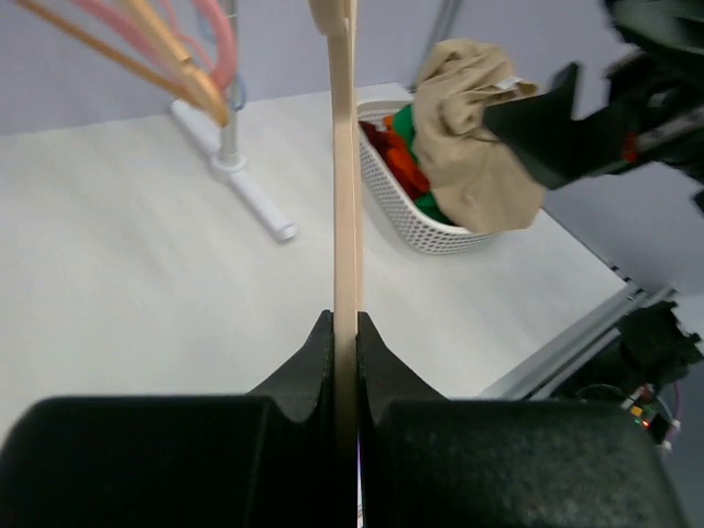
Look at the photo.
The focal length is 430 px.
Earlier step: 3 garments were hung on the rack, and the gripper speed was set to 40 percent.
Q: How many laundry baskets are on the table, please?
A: One basket
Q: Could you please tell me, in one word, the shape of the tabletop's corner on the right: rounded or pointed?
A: Pointed
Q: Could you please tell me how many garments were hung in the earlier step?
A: 3 garments
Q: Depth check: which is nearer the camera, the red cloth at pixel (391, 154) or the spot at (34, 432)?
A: The spot at (34, 432)
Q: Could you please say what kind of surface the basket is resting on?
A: A white tabletop
